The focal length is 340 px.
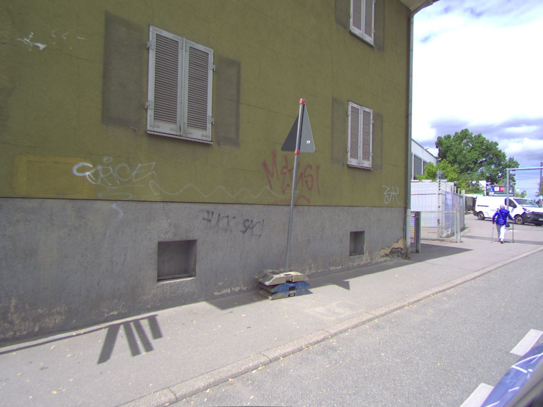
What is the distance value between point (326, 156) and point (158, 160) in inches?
140

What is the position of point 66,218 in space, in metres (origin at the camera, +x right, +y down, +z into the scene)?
(-2.24, 0.15, 3.55)

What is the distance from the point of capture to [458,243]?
502 inches

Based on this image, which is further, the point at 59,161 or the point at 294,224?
the point at 294,224

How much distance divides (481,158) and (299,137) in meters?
80.2

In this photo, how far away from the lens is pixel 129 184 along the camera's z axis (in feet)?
13.2

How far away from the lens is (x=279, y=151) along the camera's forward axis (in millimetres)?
5822

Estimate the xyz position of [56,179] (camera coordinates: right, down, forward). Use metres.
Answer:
(-2.31, -0.25, 3.48)

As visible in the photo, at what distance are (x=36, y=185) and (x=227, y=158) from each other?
249cm

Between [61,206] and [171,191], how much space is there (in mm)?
1301

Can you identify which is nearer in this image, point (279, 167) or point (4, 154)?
point (4, 154)

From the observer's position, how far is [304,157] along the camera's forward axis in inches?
246

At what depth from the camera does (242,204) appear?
5.26 metres

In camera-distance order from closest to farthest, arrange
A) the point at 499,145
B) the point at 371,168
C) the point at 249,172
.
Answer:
the point at 249,172 → the point at 371,168 → the point at 499,145

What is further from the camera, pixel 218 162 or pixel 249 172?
pixel 249 172

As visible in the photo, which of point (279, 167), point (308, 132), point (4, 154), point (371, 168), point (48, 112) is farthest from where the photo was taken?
point (371, 168)

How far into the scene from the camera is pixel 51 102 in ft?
11.3

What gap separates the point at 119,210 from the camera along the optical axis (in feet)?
13.0

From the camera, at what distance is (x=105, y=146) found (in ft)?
12.5

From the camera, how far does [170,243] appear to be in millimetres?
4703

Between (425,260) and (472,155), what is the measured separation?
7336 centimetres

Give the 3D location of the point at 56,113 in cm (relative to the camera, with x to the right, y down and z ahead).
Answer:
(-231, -93, 348)

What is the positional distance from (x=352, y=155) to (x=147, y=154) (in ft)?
14.9
